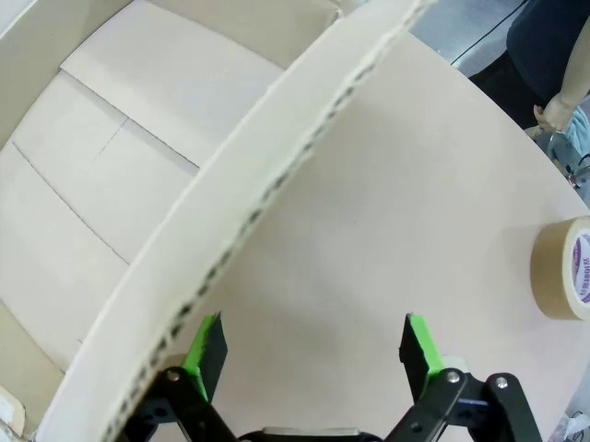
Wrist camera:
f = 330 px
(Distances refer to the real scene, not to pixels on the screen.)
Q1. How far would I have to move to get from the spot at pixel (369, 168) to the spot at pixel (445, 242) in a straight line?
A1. Best guess: 0.097 m.

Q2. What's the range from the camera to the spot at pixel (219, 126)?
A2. 0.267 m or so.

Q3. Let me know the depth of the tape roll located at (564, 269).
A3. Somewhere near 0.237 m.

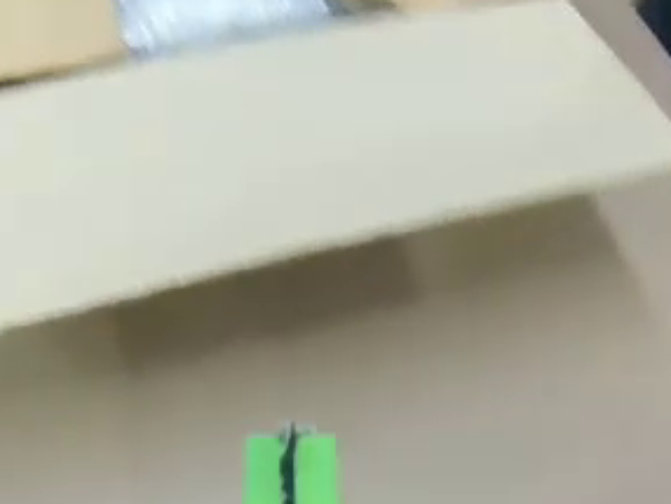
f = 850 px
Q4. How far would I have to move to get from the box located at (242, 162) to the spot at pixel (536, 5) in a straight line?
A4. Best guess: 0.189 m.

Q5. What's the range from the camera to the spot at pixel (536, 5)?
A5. 0.417 m or so.

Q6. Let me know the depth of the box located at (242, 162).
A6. Somewhere near 0.337 m.

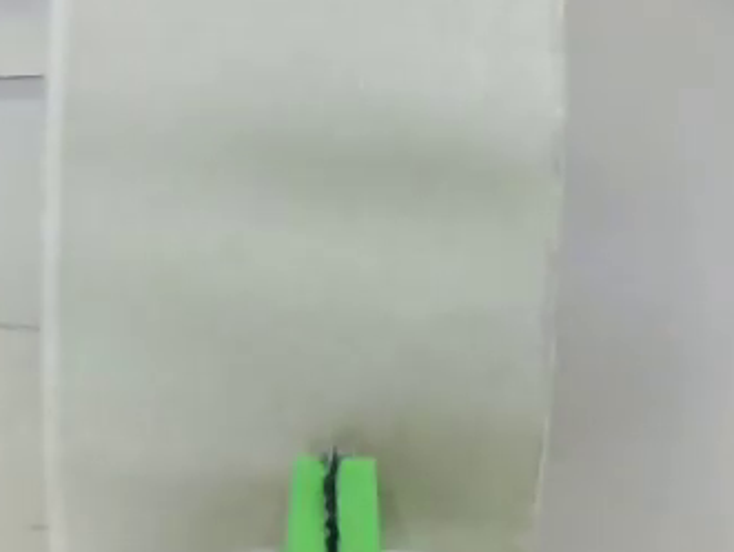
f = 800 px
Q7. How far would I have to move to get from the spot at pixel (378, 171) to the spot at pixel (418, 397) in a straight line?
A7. Best guess: 0.056 m.

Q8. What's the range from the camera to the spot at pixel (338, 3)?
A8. 0.185 m or so.

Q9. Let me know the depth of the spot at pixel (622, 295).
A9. Somewhere near 0.309 m.

